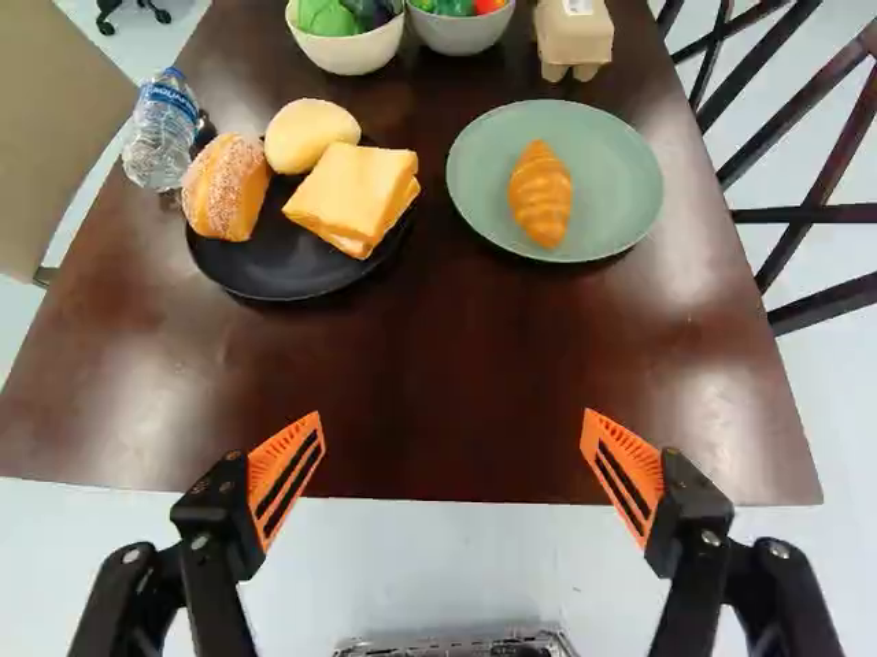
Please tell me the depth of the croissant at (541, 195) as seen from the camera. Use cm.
34.3 centimeters.
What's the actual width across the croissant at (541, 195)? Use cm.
6.5 centimeters.
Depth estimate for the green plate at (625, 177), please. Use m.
0.393 meters.
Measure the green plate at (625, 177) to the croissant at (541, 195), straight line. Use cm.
13.4 centimeters.
